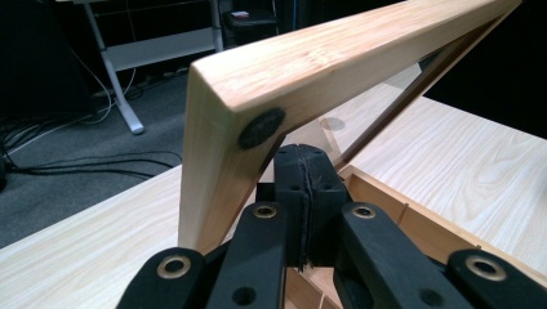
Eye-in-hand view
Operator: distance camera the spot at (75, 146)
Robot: The camera is 1.54m from the spot at (75, 146).
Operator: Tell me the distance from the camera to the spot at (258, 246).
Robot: About 0.06m.
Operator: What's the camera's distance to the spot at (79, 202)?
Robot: I'd estimate 1.22m.
